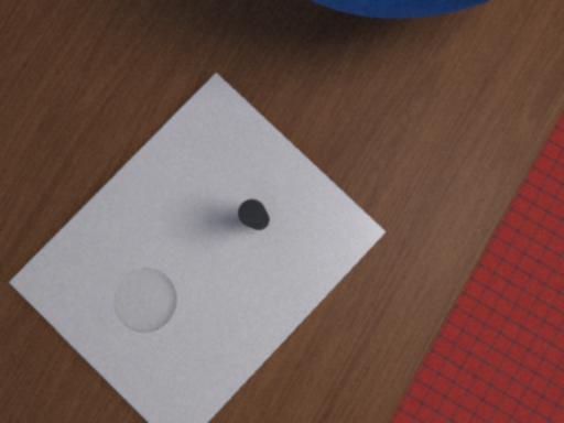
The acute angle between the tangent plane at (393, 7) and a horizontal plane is 75°.
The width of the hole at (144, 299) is 40 millimetres.
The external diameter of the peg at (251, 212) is 14 millimetres.
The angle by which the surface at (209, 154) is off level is 0°.
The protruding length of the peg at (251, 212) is 64 millimetres.
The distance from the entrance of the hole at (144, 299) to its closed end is 4 millimetres.
